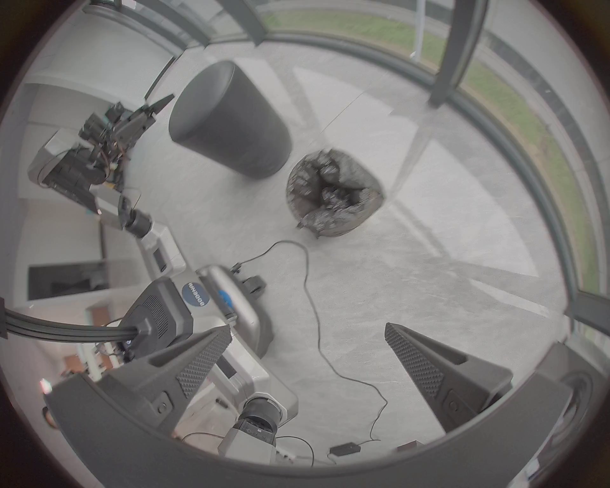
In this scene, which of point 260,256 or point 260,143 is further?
point 260,256

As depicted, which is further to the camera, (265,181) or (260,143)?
(265,181)

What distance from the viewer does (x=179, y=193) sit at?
3.451ft

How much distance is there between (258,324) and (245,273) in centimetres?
33.8

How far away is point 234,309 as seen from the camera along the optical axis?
0.56 metres

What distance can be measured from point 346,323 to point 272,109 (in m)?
0.92

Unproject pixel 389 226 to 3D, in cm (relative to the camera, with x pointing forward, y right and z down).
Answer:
(60.2, 33.7, -7.4)

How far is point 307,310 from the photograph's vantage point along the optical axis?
2.383ft

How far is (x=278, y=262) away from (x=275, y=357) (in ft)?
1.78

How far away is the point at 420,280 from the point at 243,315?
0.69m

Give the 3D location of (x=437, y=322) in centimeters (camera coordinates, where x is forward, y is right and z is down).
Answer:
(53.6, 56.0, 32.5)

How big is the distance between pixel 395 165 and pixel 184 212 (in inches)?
52.04

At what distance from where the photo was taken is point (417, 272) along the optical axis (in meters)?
0.57

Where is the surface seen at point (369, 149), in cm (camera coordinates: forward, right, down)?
(60.7, 27.5, -40.3)

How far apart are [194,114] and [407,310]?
1.02 metres

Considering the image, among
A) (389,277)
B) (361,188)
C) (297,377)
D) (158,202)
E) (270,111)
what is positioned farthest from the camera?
(158,202)

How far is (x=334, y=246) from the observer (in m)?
0.68

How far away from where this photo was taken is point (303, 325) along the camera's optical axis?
73.5 centimetres

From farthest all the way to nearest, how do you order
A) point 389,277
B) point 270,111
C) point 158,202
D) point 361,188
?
point 158,202 > point 389,277 > point 270,111 > point 361,188

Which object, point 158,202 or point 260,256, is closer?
point 260,256

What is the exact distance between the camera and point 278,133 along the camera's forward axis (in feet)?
1.88

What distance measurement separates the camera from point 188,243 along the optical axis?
1.00 meters

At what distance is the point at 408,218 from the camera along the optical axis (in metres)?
0.57
